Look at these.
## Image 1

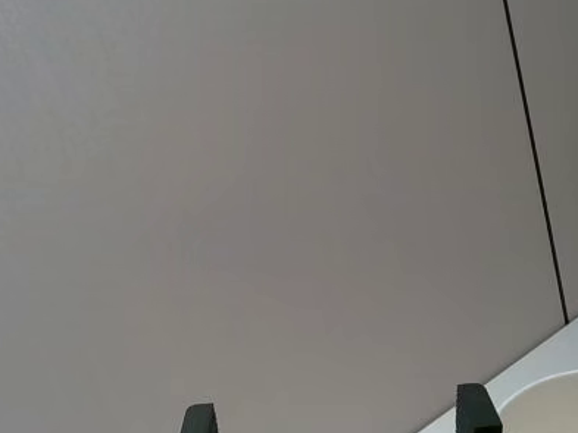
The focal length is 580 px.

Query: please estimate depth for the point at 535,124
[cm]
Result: Roughly 44.0 cm.
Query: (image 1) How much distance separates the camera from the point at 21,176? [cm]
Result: Roughly 28.2 cm.
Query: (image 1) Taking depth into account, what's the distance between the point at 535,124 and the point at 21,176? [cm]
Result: Roughly 36.0 cm.
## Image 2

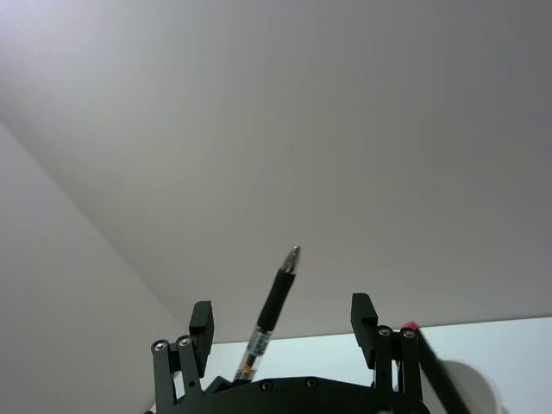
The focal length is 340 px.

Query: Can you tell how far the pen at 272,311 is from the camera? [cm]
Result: Roughly 20.1 cm.
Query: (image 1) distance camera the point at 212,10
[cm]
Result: Roughly 31.6 cm.
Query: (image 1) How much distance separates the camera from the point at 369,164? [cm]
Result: Roughly 37.4 cm.
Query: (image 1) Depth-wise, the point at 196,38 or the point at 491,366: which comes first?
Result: The point at 196,38.
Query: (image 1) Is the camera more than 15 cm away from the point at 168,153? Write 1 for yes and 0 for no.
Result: 1
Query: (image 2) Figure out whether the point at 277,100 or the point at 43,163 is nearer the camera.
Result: The point at 277,100.
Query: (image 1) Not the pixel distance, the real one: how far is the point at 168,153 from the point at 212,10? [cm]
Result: Roughly 8.1 cm.
